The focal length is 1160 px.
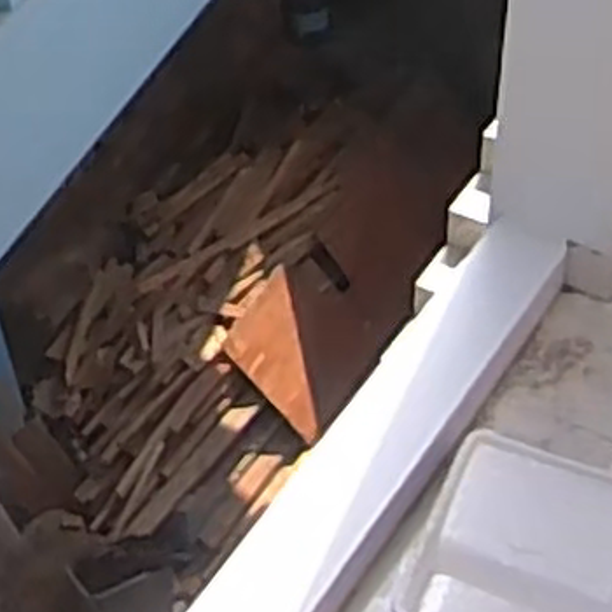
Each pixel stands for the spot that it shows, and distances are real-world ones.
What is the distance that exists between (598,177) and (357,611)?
780mm

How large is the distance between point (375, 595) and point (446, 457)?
22.9 centimetres

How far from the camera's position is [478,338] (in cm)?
190.7

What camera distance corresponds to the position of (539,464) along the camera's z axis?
1745mm

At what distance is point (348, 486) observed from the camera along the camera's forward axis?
1740mm

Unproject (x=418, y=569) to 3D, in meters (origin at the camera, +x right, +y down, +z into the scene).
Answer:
(0.158, 0.374, 1.704)

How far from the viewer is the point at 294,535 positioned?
169.5 cm

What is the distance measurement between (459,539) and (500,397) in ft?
0.98

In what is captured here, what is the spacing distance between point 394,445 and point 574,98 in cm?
60.5

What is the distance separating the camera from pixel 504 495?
1.74 meters

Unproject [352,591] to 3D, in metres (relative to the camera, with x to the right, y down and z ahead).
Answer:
(0.062, 0.400, 1.667)

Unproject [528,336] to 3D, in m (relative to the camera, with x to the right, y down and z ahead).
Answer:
(0.369, 0.049, 1.984)

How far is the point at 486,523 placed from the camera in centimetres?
172.1

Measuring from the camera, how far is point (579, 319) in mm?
2043

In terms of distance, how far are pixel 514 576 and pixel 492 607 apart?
0.182 ft

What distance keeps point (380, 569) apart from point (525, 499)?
233mm

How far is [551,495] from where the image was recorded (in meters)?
1.72

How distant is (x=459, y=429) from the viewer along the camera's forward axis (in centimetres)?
179.8
